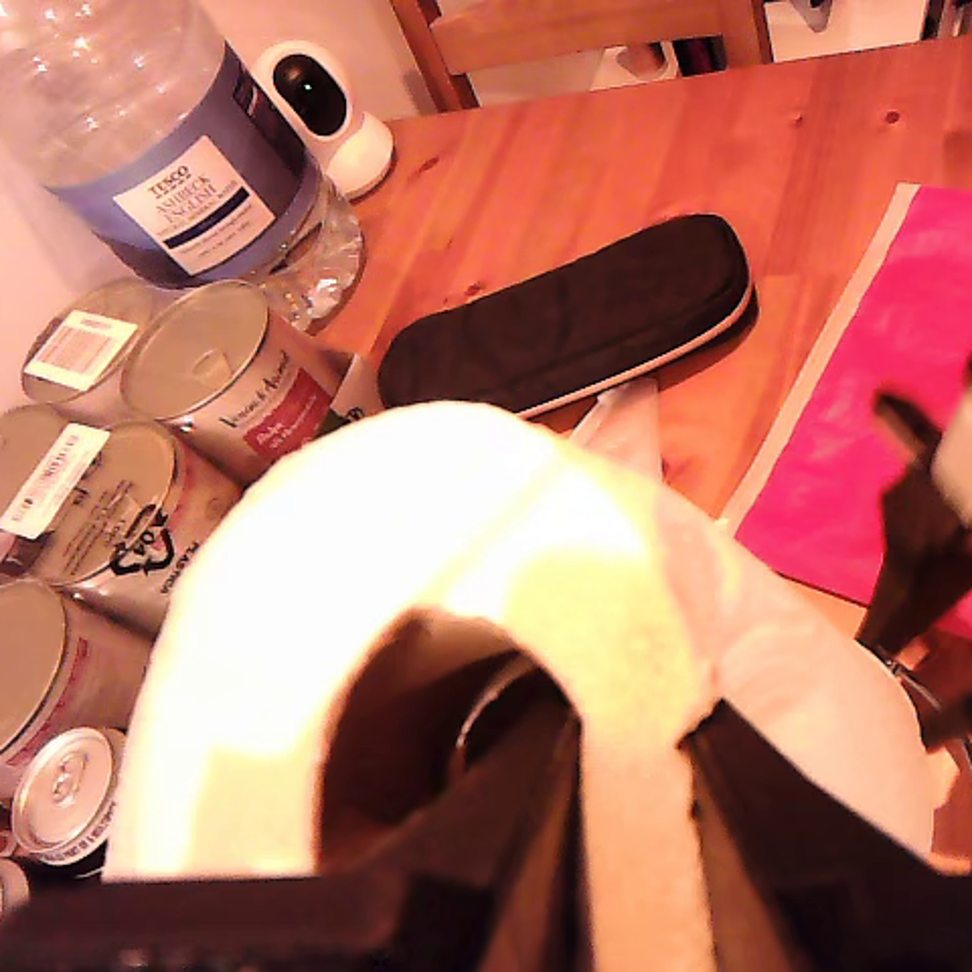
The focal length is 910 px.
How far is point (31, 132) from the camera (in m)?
0.556
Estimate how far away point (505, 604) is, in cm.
10.7
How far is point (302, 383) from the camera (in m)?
0.549
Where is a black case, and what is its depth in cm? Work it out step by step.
Pixel: (568, 312)
Edges: (385, 406), (748, 261)
Apparent size = sqrt((748 - 385)**2 + (406 - 261)**2) = 391 px
Physical size ~ 23.4 cm
Distance = focal length * physical size / apparent size = 910 * 23.4 / 391 = 54.5 cm
